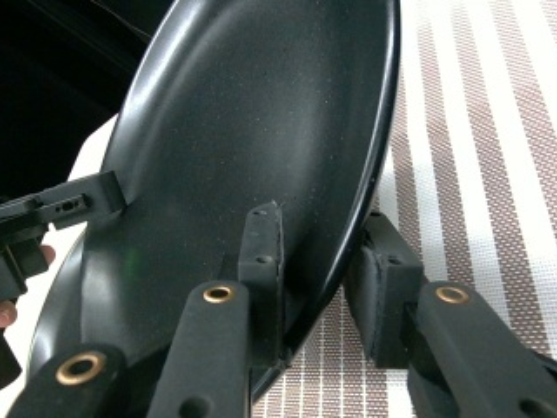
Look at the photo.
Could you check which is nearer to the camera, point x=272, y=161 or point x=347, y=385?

Point x=272, y=161

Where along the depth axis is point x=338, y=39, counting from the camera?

About 113 mm

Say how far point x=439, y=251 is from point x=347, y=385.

About 82 mm

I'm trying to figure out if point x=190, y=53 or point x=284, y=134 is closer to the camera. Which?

Point x=284, y=134

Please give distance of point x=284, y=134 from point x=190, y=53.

About 120 mm

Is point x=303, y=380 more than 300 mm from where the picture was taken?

No

